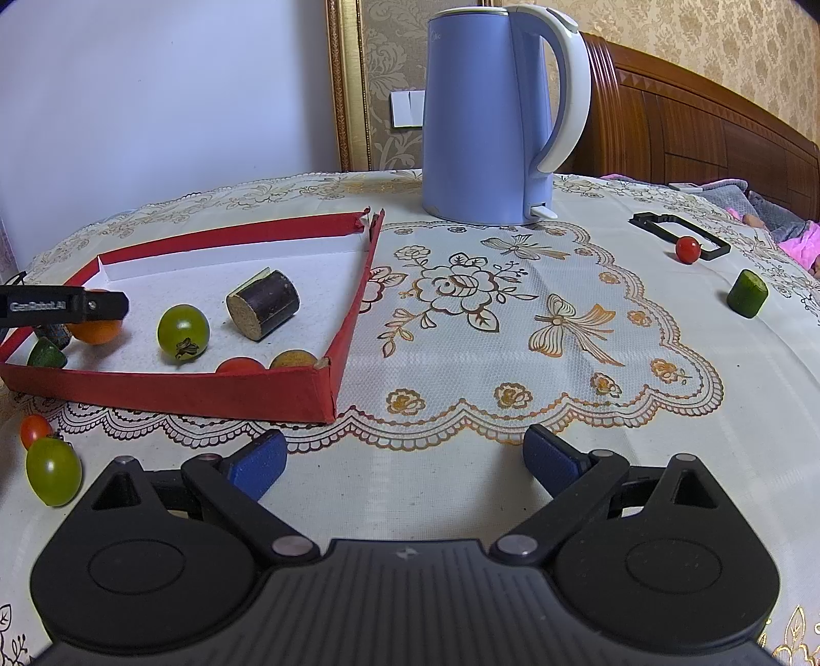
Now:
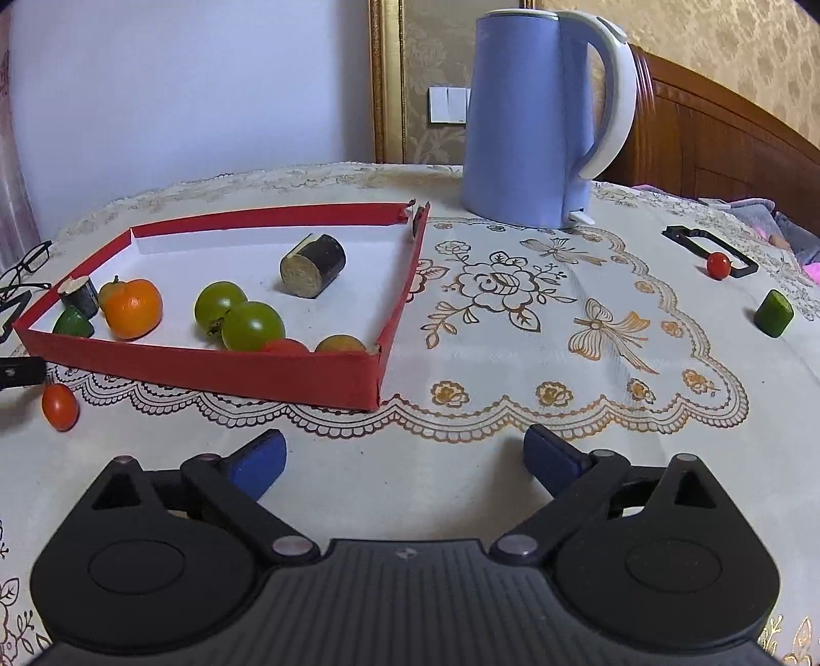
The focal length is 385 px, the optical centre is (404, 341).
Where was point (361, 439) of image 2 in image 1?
[318, 453]
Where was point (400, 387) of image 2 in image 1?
[356, 398]
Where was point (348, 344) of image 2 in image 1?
[299, 359]
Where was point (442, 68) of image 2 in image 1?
[403, 72]
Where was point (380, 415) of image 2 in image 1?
[336, 427]
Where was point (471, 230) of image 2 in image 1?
[431, 233]
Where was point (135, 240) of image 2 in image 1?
[103, 267]
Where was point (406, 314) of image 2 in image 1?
[362, 324]
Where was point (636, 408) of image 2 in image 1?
[601, 403]
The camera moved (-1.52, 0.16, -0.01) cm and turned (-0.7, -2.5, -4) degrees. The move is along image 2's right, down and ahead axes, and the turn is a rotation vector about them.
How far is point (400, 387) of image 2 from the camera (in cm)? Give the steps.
Same point in image 1: (356, 398)
Lens distortion: small
Without the rotation = (356, 398) rotated by (0.7, 2.5, 4) degrees = (369, 390)
Parallax in x = 369 − 400 = -31 px
Pixels from centre = 369 − 404 = -35 px
Depth = (focal length × move right − pixels from centre × move ahead) ÷ parallax = (385 × (-1.52) − (-35) × (-0.01)) ÷ (-31) = (-585.2 − 0.35) ÷ (-31) = -585.55 ÷ (-31) = 18.9 cm
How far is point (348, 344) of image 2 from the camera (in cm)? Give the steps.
Same point in image 1: (299, 359)
Lens distortion: small
Without the rotation = (299, 359) rotated by (0.7, 2.5, 4) degrees = (316, 347)
Parallax in x = 316 − 348 = -32 px
Pixels from centre = 316 − 404 = -88 px
Depth = (focal length × move right − pixels from centre × move ahead) ÷ parallax = (385 × (-1.52) − (-88) × (-0.01)) ÷ (-32) = (-585.2 − 0.88) ÷ (-32) = -586.08 ÷ (-32) = 18.3 cm
